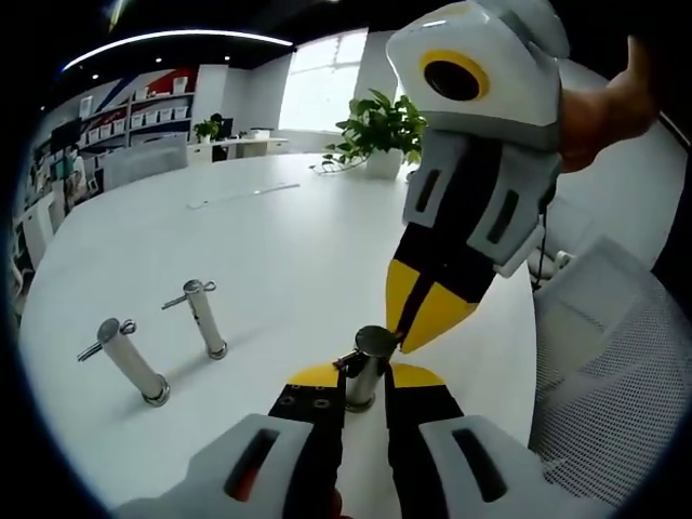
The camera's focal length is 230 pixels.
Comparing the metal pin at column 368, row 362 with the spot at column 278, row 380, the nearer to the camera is the metal pin at column 368, row 362.
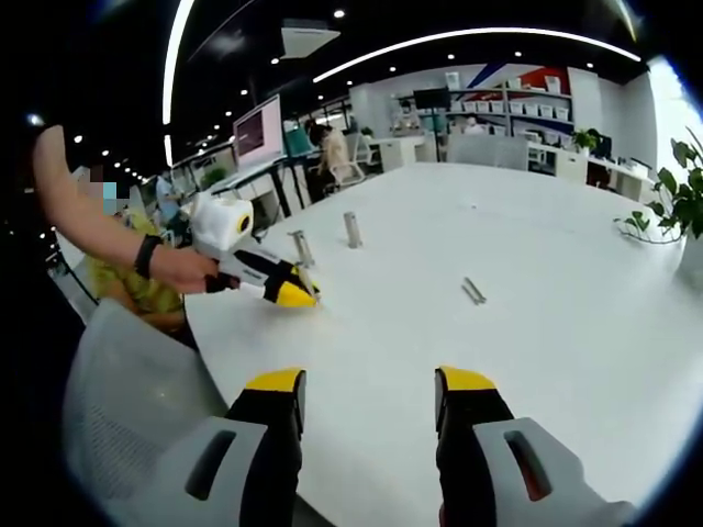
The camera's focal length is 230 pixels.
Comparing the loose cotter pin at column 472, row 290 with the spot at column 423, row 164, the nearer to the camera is the loose cotter pin at column 472, row 290.
